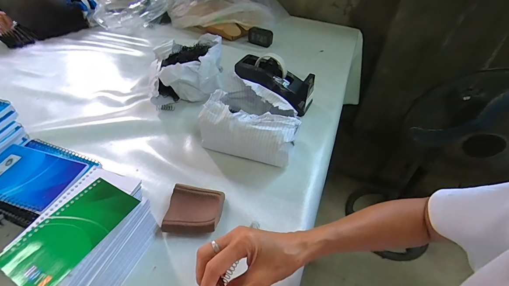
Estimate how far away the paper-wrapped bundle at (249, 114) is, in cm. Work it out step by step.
Opposite edges: (203, 105), (296, 135)
Actual size ≈ 20.7 cm
Size in the image = √((296 − 203)² + (135 − 105)²) = 98 px
Focal length ≈ 260 px
Distance = focal length × actual size / size in the image = 260 × 20.7 / 98 = 54.9 cm
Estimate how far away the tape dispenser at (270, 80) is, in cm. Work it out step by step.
Opposite edges: (243, 57), (312, 102)
Actual size ≈ 20.4 cm
Size in the image = √((312 − 243)² + (102 − 57)²) = 82 px
Distance = focal length × actual size / size in the image = 260 × 20.4 / 82 = 64.7 cm
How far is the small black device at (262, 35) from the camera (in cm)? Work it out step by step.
Opposite edges: (247, 33), (272, 40)
Actual size ≈ 9.5 cm
Size in the image = √((272 − 247)² + (40 − 33)²) = 26 px
Distance = focal length × actual size / size in the image = 260 × 9.5 / 26 = 95.0 cm
